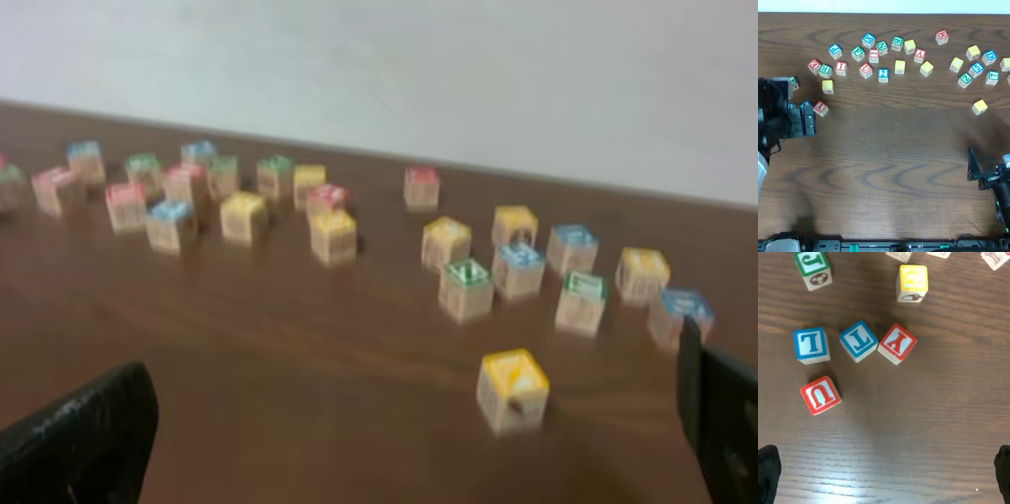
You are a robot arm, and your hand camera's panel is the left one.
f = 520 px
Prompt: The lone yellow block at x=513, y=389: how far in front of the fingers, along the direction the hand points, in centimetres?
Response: The lone yellow block at x=513, y=389: 15.4 cm.

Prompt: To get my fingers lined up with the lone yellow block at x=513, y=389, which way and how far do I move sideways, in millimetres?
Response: That's 59 mm to the right.

